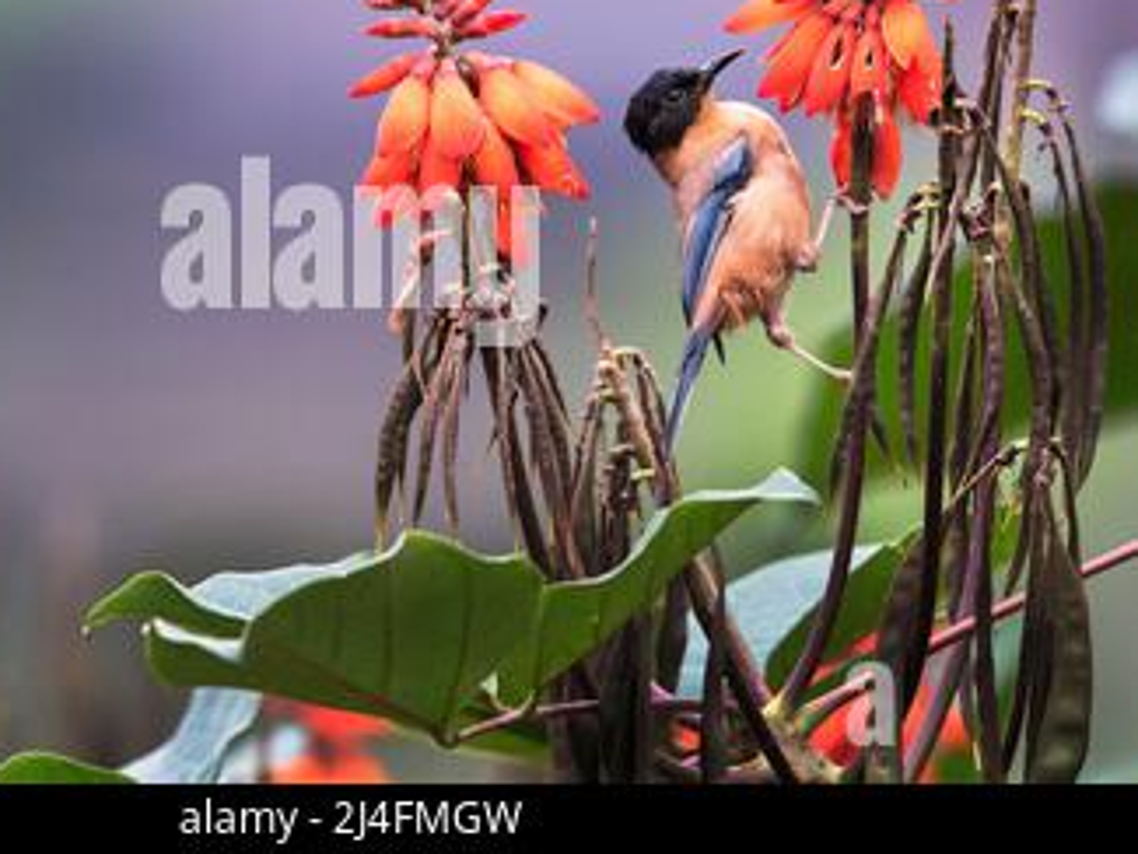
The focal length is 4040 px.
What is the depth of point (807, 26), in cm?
165.7
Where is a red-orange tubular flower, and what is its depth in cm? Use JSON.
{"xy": [856, 22], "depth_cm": 164.0}
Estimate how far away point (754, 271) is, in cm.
174.3
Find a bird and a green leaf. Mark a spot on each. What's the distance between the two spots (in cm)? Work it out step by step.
Bird: pixel (726, 215), depth ~ 175.5 cm
Green leaf: pixel (418, 621), depth ~ 151.7 cm
Gap in the image plane ~ 20.9 cm
Depth gap = 175.5 - 151.7 = 23.8 cm
Total distance = sqrt(gap in the image plane**2 + depth gap**2) = sqrt(20.9**2 + 23.8**2) = 31.7 cm
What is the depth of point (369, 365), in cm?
240.2
